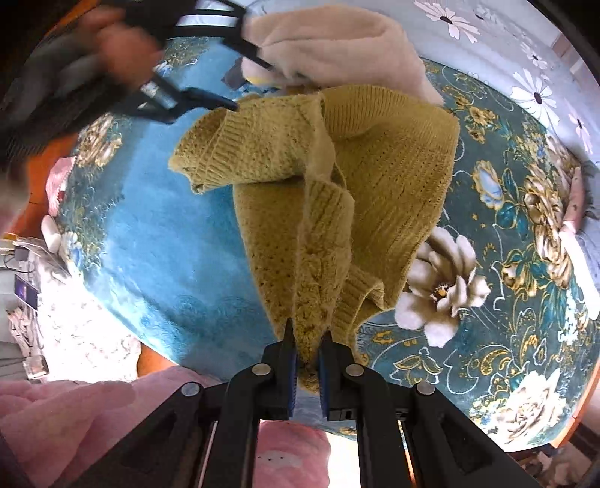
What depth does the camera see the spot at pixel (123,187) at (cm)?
41.4 centimeters.
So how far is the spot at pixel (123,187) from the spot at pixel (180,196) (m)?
0.224 meters.
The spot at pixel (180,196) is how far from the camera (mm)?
366 millimeters.
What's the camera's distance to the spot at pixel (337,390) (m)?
0.070 meters.
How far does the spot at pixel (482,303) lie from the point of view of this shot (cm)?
26.3 centimeters.
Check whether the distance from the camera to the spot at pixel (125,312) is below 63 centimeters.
Yep.
